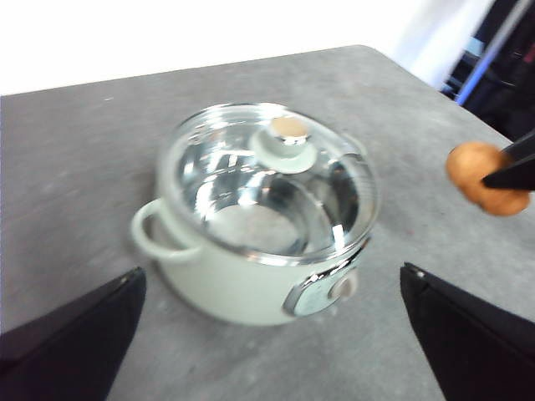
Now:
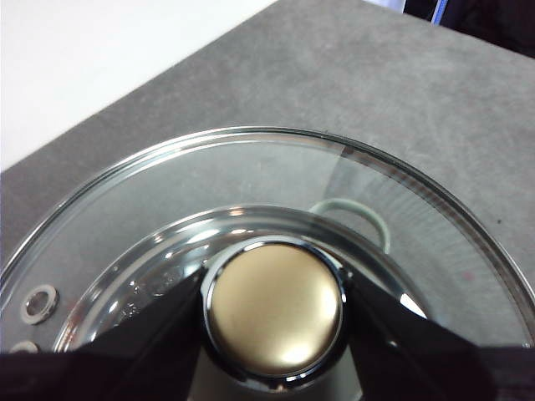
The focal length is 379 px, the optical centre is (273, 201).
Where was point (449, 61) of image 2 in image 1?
[447, 120]
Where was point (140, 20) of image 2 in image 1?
[247, 19]
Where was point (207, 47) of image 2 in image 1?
[281, 57]
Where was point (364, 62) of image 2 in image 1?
[387, 101]
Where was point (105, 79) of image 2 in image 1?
[210, 48]
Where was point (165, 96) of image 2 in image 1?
[244, 74]
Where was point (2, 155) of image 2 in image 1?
[132, 66]
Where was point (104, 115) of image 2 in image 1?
[199, 70]
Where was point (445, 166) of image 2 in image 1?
[419, 174]
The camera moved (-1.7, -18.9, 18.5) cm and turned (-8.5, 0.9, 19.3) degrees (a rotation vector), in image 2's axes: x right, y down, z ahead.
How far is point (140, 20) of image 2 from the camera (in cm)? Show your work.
Match in image 1: (247, 19)
Lens distortion: small
Corrected for the turn = (247, 19) rotated by (8.5, -0.9, -19.3) degrees = (165, -33)
Parallax in y = -33 - 20 = -53 px
Pixels from centre = -33 - 201 = -234 px
Depth = (focal length * move down - pixels from centre * move ahead) / parallax = (379 * (-18.9) - (-234) * 18.5) / (-53) = (-7163.1 - (-4329)) / (-53) = -2834.1 / (-53) = 53.5 cm
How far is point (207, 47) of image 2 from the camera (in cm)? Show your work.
Match in image 1: (281, 57)
Lens distortion: small
Corrected for the turn = (281, 57) rotated by (8.5, -0.9, -19.3) degrees = (214, -4)
Parallax in y = -4 - 47 = -51 px
Pixels from centre = -4 - 201 = -205 px
Depth = (focal length * move down - pixels from centre * move ahead) / parallax = (379 * (-18.9) - (-205) * 18.5) / (-51) = (-7163.1 - (-3792.5)) / (-51) = -3370.6 / (-51) = 66.1 cm
